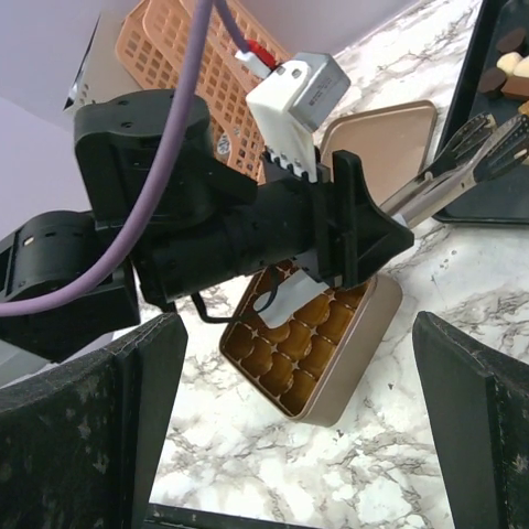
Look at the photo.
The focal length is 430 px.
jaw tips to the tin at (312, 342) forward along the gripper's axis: 17 centimeters
